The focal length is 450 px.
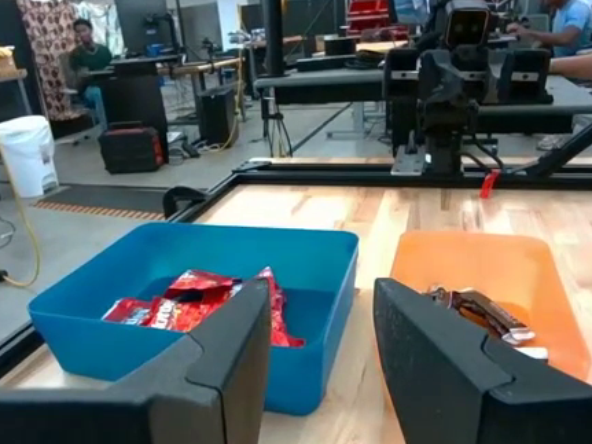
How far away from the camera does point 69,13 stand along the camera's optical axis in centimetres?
454.4

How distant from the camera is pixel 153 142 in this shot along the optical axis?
4.225 meters

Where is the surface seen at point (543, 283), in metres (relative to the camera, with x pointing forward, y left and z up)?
(0.382, -0.210, -0.052)

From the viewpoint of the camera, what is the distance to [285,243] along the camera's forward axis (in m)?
0.468

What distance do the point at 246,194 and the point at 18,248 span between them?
2.749 m

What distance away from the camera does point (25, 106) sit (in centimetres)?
408.5

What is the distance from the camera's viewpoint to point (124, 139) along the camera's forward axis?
4216mm

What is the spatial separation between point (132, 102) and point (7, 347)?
437.2cm

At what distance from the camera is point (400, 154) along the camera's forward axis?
0.835 metres

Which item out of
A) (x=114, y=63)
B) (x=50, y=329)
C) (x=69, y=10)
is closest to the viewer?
(x=50, y=329)

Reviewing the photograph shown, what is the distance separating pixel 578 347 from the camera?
0.898ft

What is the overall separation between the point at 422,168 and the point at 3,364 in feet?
2.101

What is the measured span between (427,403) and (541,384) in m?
0.022

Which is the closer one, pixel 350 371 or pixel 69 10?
pixel 350 371

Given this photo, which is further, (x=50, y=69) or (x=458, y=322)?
(x=50, y=69)

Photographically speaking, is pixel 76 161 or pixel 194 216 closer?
pixel 194 216

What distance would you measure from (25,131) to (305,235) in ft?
13.344

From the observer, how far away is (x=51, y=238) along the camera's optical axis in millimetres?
2991

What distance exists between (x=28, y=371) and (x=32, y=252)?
2815mm

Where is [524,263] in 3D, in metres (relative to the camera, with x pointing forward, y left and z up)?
(0.411, -0.208, -0.038)

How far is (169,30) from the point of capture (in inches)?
183.36

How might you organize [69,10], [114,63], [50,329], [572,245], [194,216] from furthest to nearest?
1. [69,10]
2. [114,63]
3. [194,216]
4. [572,245]
5. [50,329]

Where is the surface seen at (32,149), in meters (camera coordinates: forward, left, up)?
(3.772, 2.293, 0.632)
